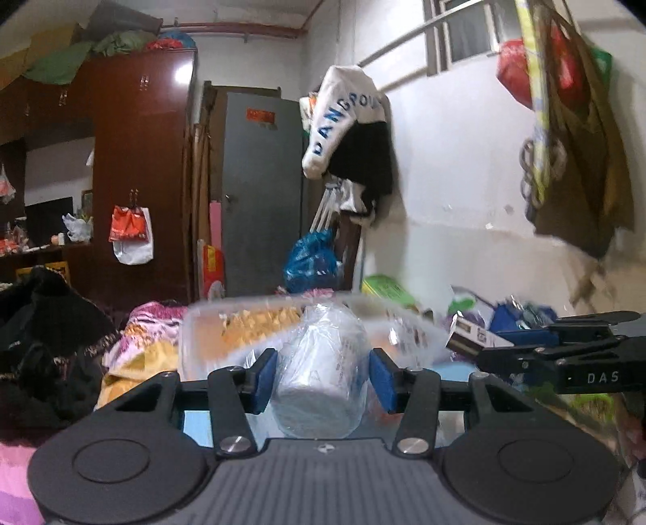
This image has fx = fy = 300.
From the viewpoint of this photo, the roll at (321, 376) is 125 mm away.
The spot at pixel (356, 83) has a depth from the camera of 1193 mm.
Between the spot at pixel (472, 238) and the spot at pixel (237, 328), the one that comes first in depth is the spot at pixel (237, 328).
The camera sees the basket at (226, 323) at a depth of 355 mm.
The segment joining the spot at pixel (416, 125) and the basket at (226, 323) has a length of 1225 mm.
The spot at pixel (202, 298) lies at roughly 2363 mm from the camera.
